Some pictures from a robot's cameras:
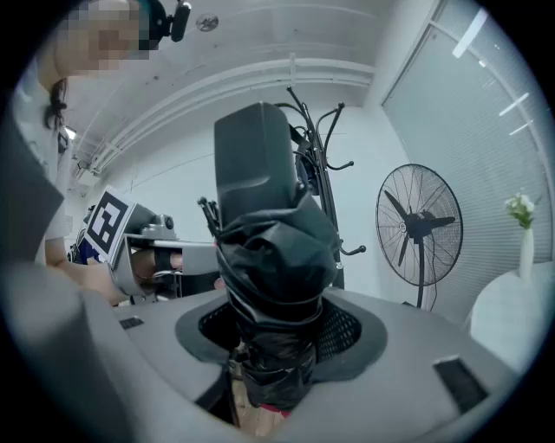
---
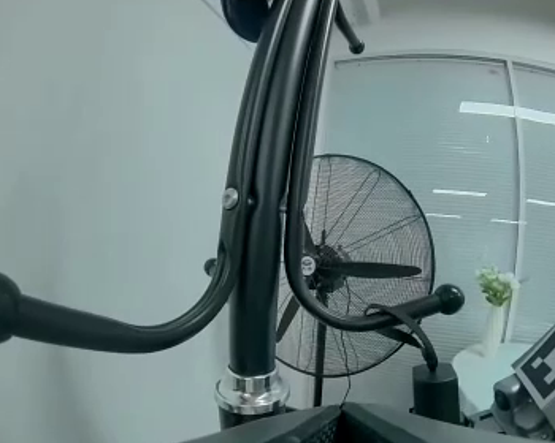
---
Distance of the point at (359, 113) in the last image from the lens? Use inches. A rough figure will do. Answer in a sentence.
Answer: The depth is 56 in.
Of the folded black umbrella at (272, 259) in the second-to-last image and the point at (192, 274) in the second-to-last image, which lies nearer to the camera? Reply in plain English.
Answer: The folded black umbrella at (272, 259) in the second-to-last image, it seems.
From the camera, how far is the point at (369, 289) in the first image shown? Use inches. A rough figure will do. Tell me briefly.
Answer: About 43 in from the camera.
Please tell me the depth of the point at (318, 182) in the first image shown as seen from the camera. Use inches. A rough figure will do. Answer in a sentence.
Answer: I'd say 19 in.
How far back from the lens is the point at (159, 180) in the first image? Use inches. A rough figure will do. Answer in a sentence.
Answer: It's roughly 59 in from the lens.
